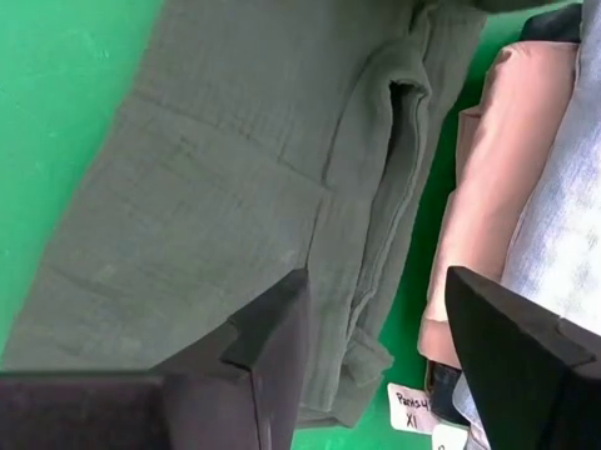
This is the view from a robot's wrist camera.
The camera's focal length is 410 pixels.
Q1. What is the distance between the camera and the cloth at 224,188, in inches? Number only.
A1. 10.0

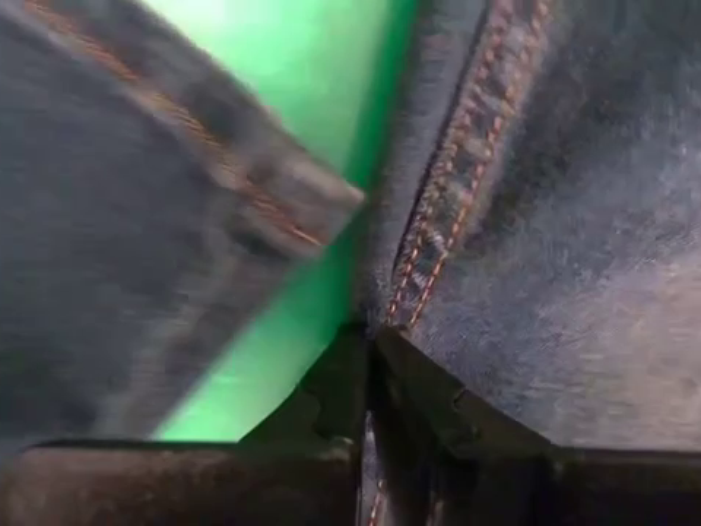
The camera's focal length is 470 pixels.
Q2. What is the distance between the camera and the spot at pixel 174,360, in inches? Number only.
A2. 4.1

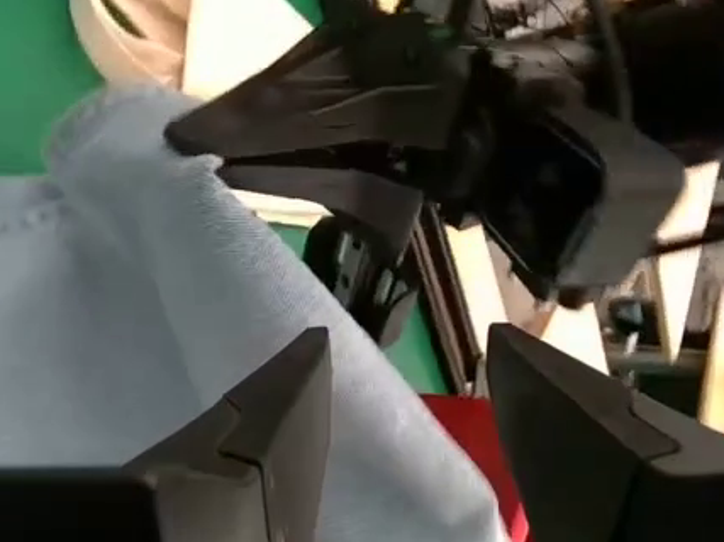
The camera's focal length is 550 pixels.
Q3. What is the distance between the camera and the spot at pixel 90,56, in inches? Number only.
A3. 13.2

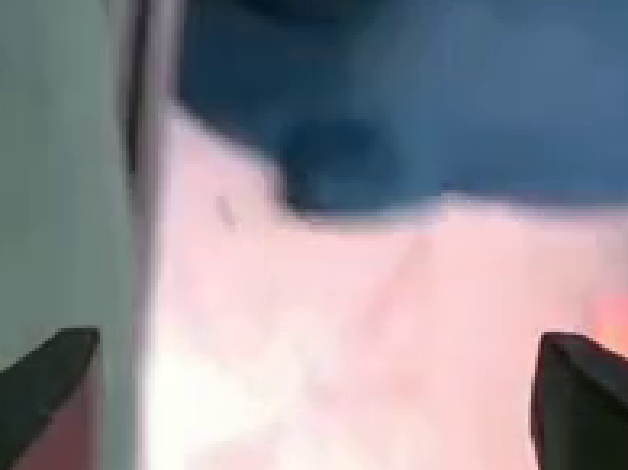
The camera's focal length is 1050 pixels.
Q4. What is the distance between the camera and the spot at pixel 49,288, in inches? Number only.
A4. 8.5

